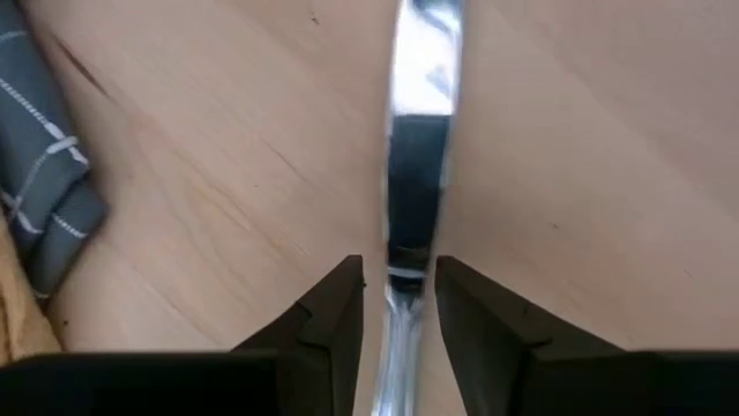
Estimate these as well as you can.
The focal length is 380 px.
**please estimate depth for the point at column 539, row 335
In cm, please. Number only.**
6.3

**is the camera less than 2.7 centimetres away from the point at column 335, row 386
Write 1 for yes and 0 for no.**
0

**Along the viewing direction, how far away is the point at column 91, row 289 (cm)? Number only.**
13.7

**How far apart are the point at column 156, row 88 and the point at column 91, row 289 in real space, point to point (cm)? Number only.**
7.7

**Which is further into the scene, the point at column 80, row 343 or the point at column 36, row 135?**
point at column 80, row 343

